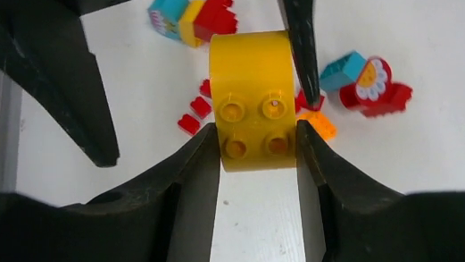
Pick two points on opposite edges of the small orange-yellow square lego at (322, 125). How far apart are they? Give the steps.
Physical size ≈ 4.2 cm
Opposite edges: (305, 113), (335, 135)
Apparent size = √((335 - 305)² + (135 - 113)²) = 37 px
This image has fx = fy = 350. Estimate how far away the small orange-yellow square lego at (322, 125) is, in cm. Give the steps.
Distance = focal length × physical size / apparent size = 350 × 4.2 / 37 = 39.7 cm
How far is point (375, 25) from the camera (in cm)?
48.7
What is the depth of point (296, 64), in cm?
14.7
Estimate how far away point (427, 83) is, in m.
0.47
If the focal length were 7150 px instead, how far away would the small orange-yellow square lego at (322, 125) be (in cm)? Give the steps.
Distance = focal length × physical size / apparent size = 7150 × 4.2 / 37 = 811.6 cm
